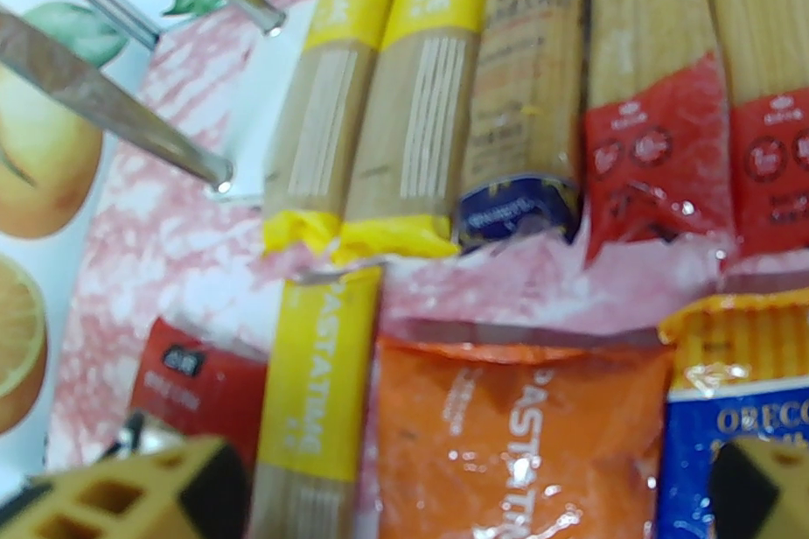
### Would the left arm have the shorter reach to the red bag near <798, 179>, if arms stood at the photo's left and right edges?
No.

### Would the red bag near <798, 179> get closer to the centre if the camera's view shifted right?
Yes.

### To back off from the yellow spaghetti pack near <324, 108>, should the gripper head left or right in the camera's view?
Right.

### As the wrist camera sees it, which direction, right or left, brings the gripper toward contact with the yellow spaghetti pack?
Left.

